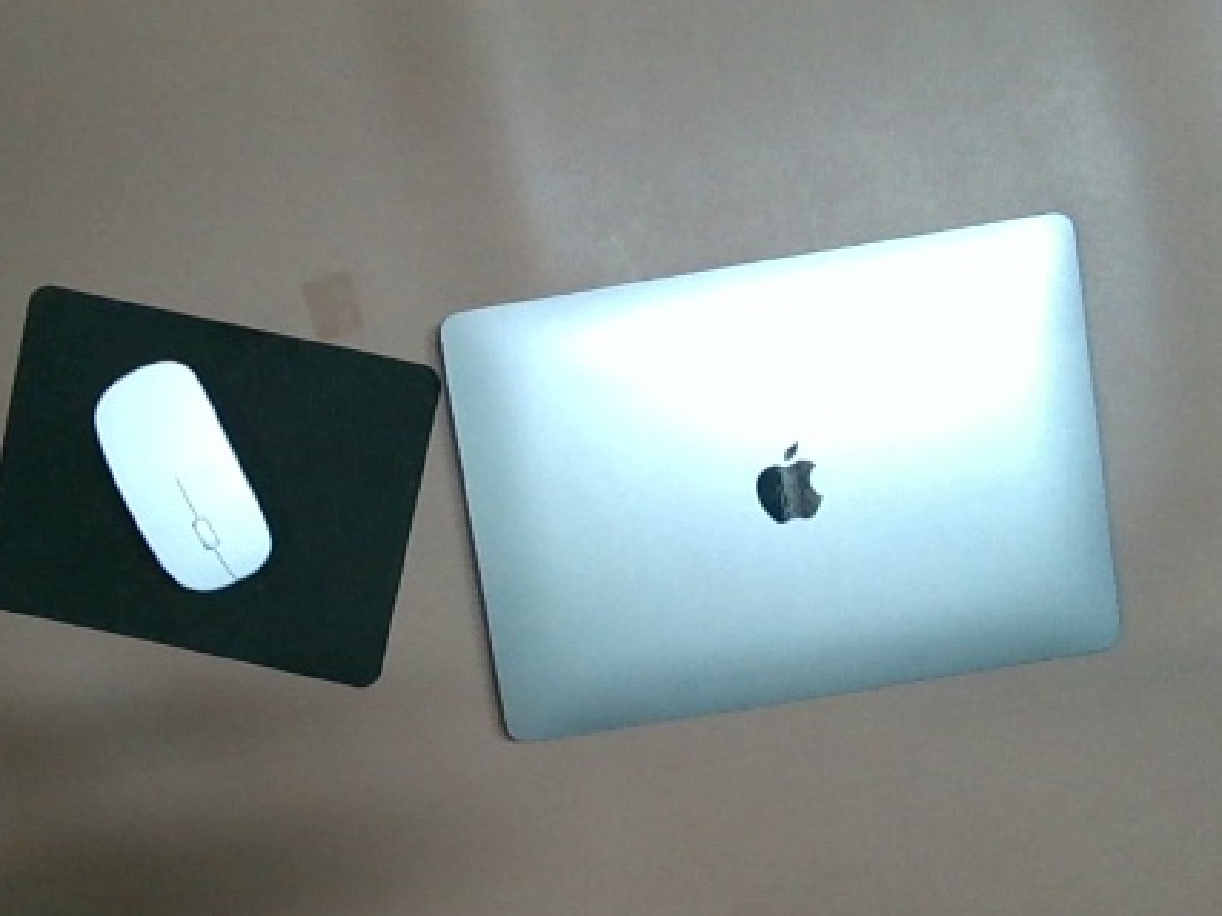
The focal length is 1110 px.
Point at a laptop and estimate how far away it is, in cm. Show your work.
Position in the image: (771, 482)
Endpoints: (474, 531), (1098, 428)
Size in pixels = √((1098 − 474)² + (531 − 428)²) = 632 px
Actual size ≈ 30.2 cm
Depth = focal length × actual size / size in pixels = 1110 × 30.2 / 632 = 53.0 cm
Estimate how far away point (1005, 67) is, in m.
0.52
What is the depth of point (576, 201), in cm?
52.8
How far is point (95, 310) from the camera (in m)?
0.54
